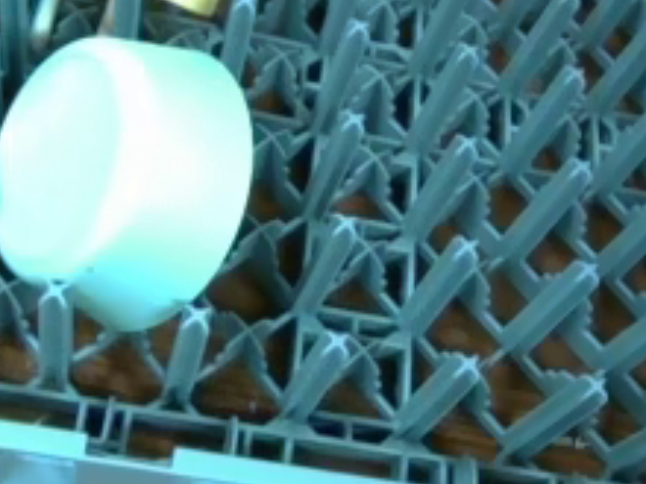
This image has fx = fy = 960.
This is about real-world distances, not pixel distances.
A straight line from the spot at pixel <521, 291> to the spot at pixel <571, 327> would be 30 mm long.
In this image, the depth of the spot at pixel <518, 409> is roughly 459 mm.
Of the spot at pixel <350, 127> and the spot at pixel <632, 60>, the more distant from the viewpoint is the spot at pixel <632, 60>.
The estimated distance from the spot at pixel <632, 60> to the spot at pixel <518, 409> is 214 mm.
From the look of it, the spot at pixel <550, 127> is 509 mm from the camera.
